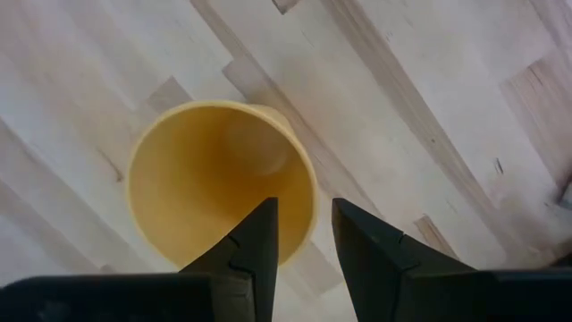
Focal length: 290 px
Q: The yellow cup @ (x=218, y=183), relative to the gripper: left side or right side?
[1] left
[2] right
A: [1]
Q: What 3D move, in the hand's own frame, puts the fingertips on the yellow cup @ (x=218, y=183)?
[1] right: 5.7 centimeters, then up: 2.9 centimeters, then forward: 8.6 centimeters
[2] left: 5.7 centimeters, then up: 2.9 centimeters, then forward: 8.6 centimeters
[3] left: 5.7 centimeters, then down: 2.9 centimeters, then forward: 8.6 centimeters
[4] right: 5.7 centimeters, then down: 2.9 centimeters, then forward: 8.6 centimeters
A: [3]
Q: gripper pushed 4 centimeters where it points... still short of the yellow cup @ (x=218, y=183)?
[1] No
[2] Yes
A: [2]
